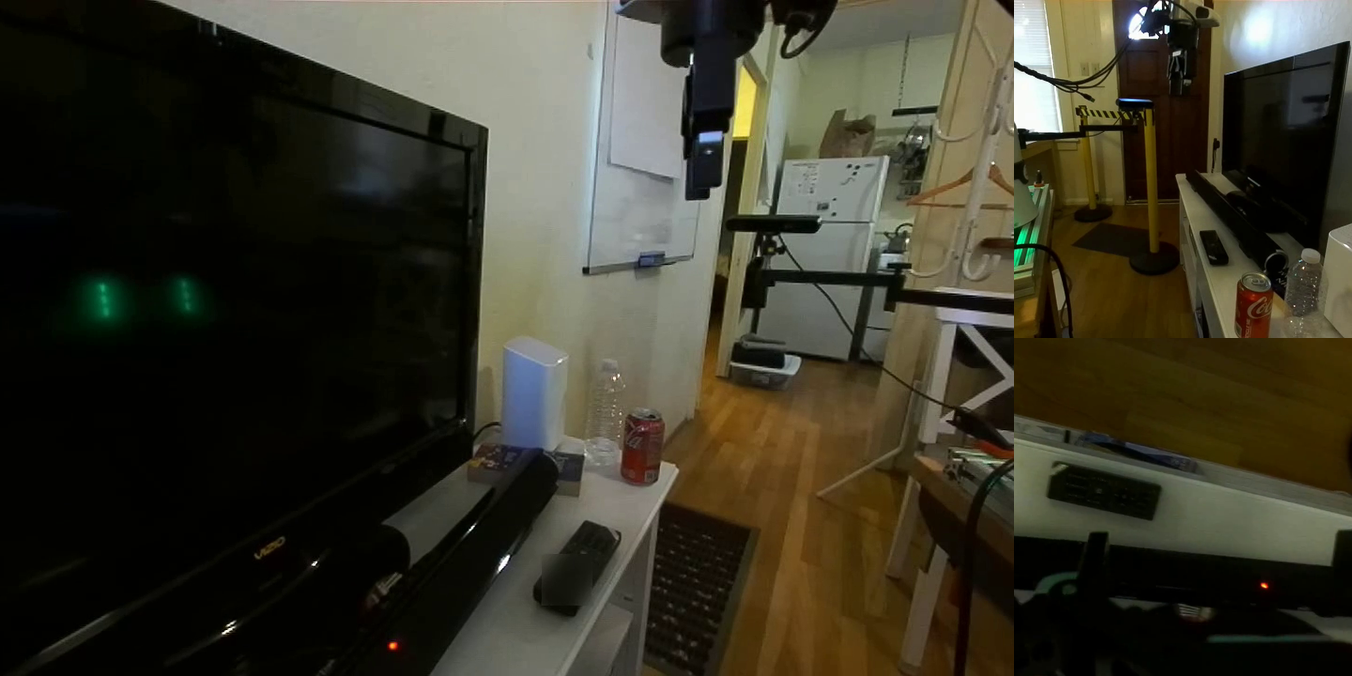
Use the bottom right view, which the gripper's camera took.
Q1. Based on this photo, what's the distance between the small red light @ (1264,585) and the black remote @ (1103,490)? [mm]
A1. around 266 mm

Q2. Verify: width of the black remote @ (1103,490) > 40 mm?
A2. yes

Q3. How long would the black remote @ (1103,490) be if I held it up to a ruler? [mm]
A3. around 161 mm

